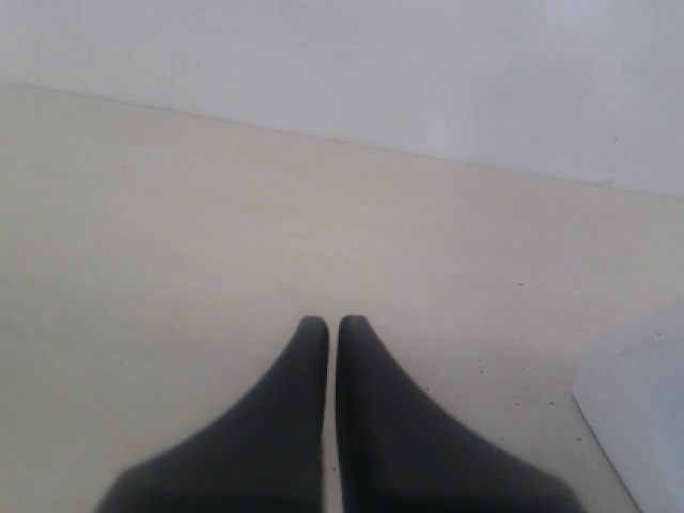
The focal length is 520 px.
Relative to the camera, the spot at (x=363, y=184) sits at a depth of 61 centimetres.
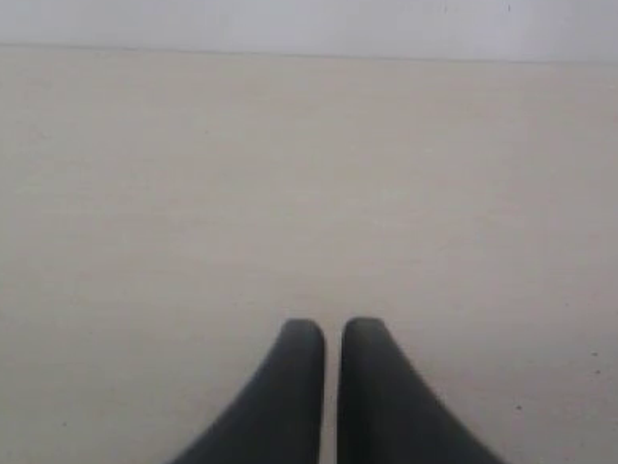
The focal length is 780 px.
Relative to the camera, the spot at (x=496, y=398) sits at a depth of 37 centimetres.
